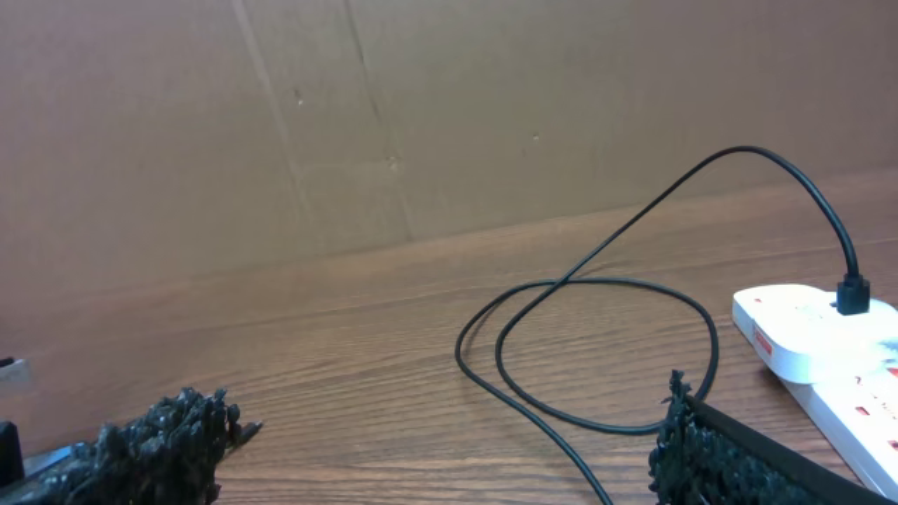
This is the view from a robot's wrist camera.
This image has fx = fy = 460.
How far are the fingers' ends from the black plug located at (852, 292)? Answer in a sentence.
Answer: The straight-line distance between the gripper tips and the black plug located at (852, 292) is 28.1 cm.
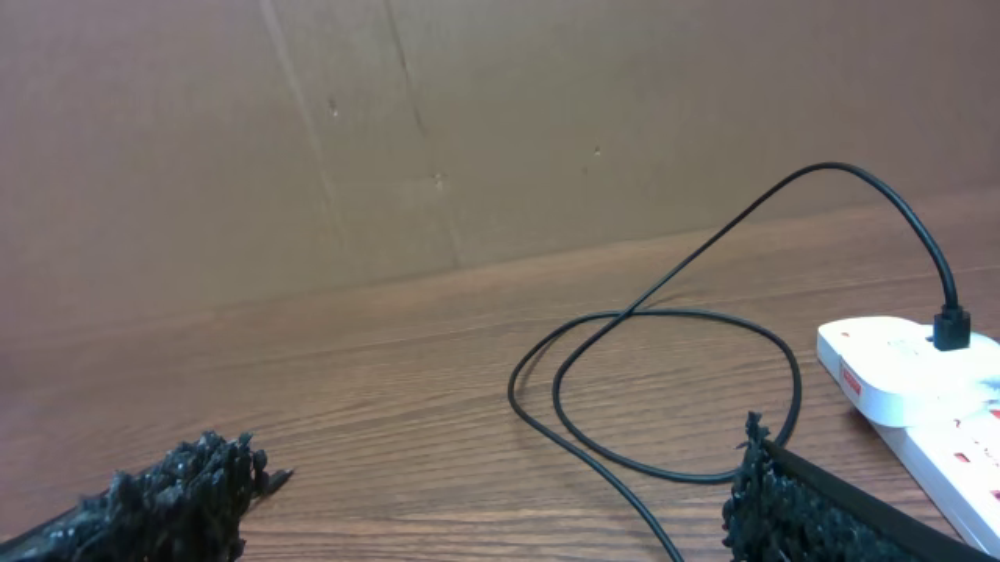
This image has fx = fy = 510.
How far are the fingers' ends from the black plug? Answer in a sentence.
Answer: The straight-line distance between the gripper tips and the black plug is 28.1 cm.
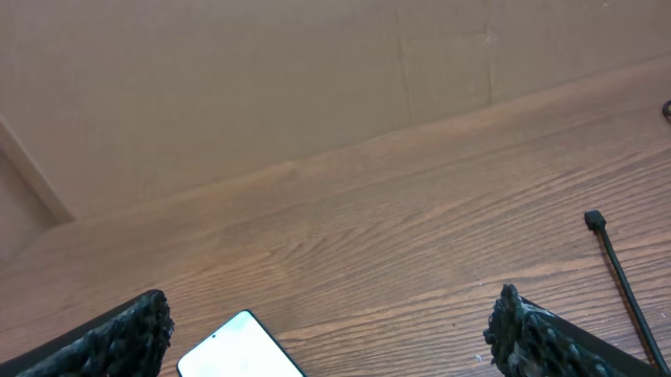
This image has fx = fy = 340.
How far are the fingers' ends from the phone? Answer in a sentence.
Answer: The straight-line distance between the gripper tips and the phone is 22.7 cm.
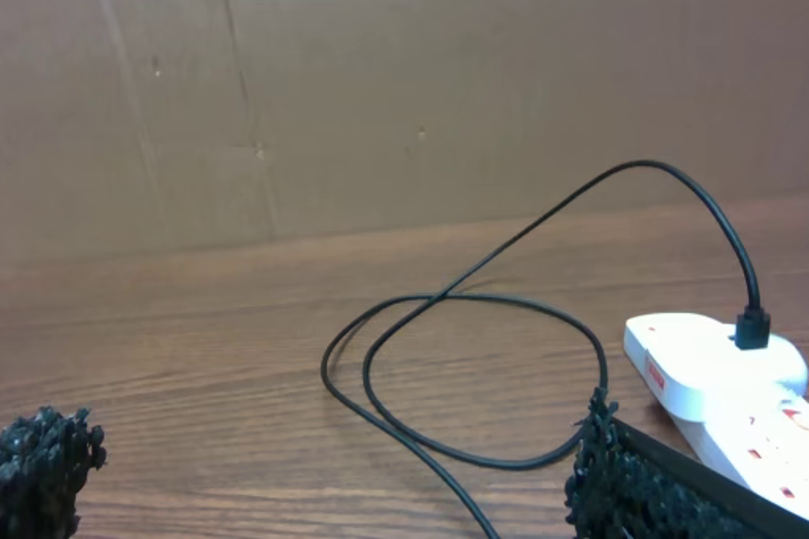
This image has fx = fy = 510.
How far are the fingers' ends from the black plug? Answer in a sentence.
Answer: The straight-line distance between the gripper tips and the black plug is 27.7 cm.
